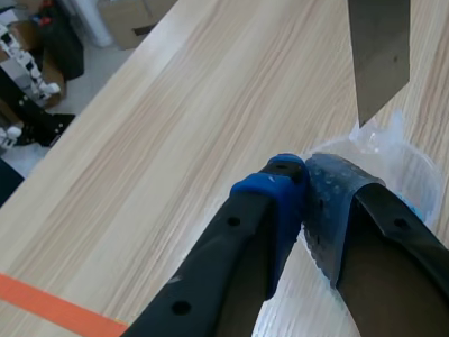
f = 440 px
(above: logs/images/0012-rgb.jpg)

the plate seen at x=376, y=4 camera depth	18.2 centimetres.
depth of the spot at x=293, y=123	43.8 centimetres.
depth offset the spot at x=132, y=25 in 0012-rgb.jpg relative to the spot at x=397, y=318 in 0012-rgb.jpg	216.3 centimetres.
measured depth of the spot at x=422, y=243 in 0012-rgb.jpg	7.2 centimetres.
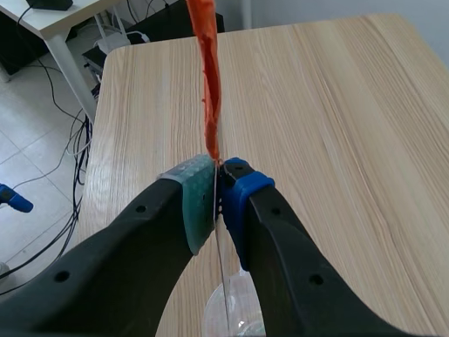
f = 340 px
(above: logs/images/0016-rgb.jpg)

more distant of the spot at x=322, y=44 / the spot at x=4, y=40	The spot at x=4, y=40.
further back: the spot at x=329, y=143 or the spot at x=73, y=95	The spot at x=73, y=95.
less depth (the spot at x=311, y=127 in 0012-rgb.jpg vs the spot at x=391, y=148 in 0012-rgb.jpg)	The spot at x=391, y=148 in 0012-rgb.jpg.
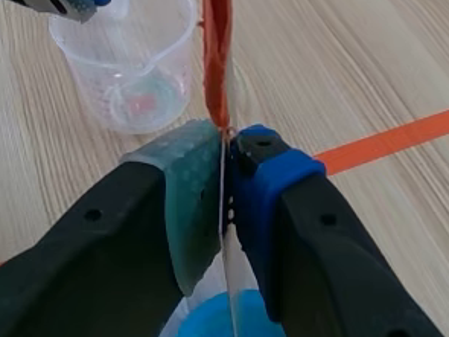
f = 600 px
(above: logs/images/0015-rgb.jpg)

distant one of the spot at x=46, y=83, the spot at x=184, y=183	The spot at x=46, y=83.
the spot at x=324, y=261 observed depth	7.9 centimetres.
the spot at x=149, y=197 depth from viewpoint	9.6 centimetres.
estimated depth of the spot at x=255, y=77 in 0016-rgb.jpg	58.3 centimetres.
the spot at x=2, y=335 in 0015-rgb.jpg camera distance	6.7 centimetres.
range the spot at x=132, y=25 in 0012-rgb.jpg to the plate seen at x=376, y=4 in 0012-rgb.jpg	221.3 centimetres.
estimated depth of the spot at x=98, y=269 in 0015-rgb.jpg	8.3 centimetres.
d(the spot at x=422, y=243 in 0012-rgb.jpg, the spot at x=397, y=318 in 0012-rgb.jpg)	1.4 centimetres.
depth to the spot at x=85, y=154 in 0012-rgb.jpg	51.4 centimetres.
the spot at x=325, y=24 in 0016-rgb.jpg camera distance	65.1 centimetres.
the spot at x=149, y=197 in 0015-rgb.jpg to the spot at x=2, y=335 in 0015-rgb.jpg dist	3.4 centimetres.
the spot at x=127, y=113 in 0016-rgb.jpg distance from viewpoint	56.5 centimetres.
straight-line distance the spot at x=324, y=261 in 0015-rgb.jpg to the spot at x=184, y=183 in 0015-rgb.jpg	3.7 centimetres.
